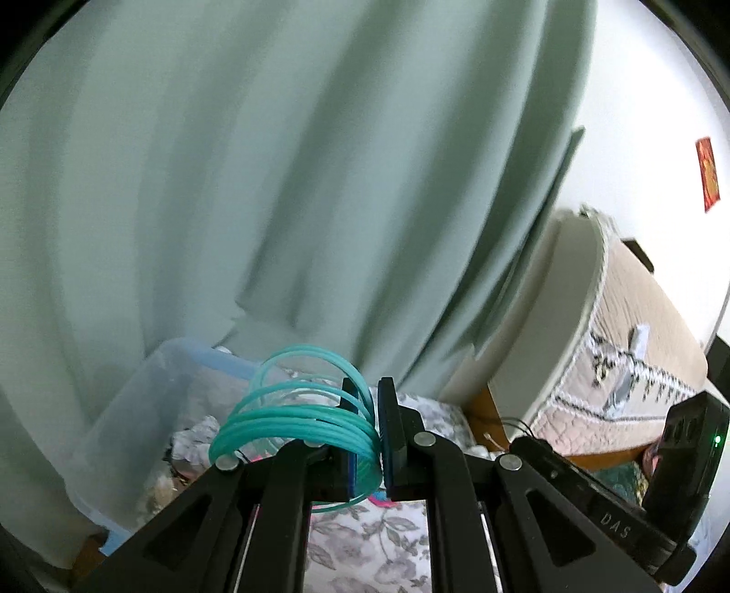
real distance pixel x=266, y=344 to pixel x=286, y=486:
54.8 cm
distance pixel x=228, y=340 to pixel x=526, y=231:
65.9 cm
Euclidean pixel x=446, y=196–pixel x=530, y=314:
32.4 cm
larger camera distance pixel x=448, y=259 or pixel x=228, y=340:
pixel x=228, y=340
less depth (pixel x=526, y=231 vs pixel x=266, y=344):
pixel x=526, y=231
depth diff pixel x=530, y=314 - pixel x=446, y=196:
11.5 cm
